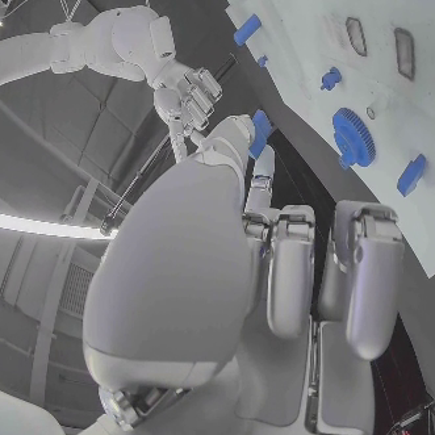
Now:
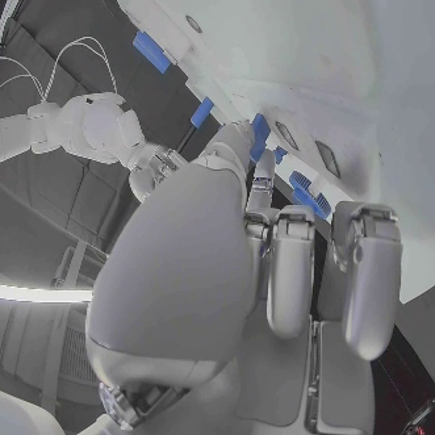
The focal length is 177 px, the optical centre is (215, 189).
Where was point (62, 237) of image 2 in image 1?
[73, 175]
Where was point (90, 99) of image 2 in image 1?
[120, 12]
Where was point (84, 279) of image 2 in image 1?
[92, 218]
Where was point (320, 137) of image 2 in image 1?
[401, 22]
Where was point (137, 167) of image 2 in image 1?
[163, 85]
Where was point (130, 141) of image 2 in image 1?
[162, 49]
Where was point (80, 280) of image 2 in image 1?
[88, 219]
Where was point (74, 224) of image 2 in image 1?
[86, 160]
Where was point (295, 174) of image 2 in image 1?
[341, 109]
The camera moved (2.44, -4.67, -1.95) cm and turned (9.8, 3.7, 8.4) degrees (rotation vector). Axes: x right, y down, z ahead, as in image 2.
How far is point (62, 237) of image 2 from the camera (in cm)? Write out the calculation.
In image 1: (73, 175)
Lens distortion: too large to triangulate
Estimated depth: about 210.2 cm
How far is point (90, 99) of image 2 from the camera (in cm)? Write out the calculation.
In image 1: (120, 12)
Lens distortion: too large to triangulate
Estimated depth: about 28.7 cm
